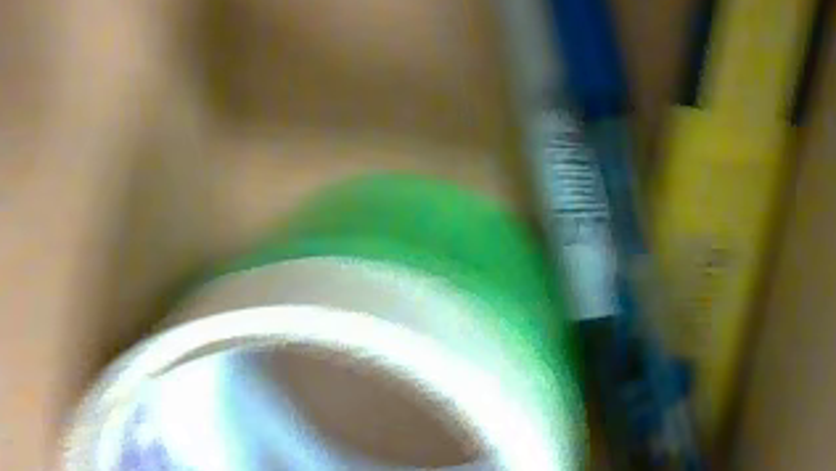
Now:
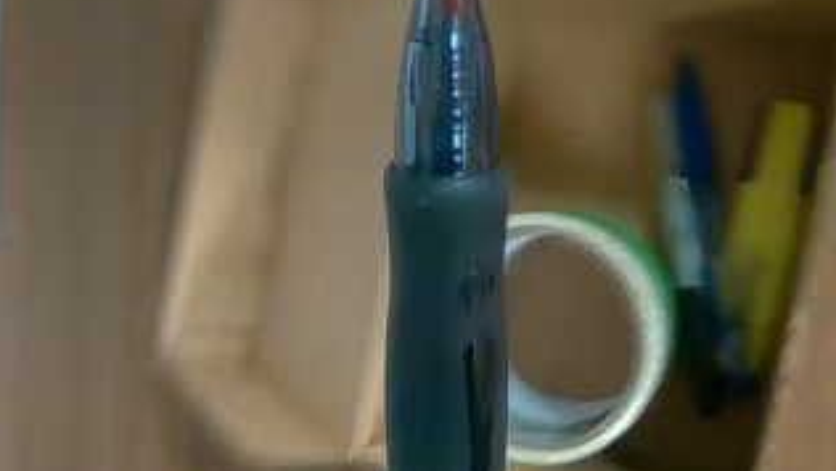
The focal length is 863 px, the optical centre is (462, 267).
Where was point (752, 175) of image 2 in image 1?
[699, 93]
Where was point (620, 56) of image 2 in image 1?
out of view
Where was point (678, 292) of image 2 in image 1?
[574, 325]
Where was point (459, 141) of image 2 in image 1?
moved
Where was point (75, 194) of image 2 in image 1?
out of view
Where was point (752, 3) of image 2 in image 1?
out of view
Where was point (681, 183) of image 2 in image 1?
[564, 118]
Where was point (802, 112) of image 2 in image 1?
out of view
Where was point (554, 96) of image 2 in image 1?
out of view
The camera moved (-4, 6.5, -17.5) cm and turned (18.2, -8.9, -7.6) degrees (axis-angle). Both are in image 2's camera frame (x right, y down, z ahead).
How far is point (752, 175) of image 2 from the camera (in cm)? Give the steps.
In image 1: (699, 93)
Lens distortion: small
Corrected for the turn = (699, 93) rotated by (-18.2, 8.9, 7.6) degrees = (853, 412)
Shift in y = 412 - 175 = 237 px
Pixels from centre = 412 - 267 = 145 px
Depth = (focal length · move down - pixels from centre · move ahead) / shift = (863 · 6.5 - 145 · (-17.5)) / 237 = (5609.5 - (-2537.5)) / 237 = 8147 / 237 = 34.4 cm
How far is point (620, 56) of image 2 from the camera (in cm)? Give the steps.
In image 1: out of view, so can't triangulate
Estimated depth ≈ 37.0 cm
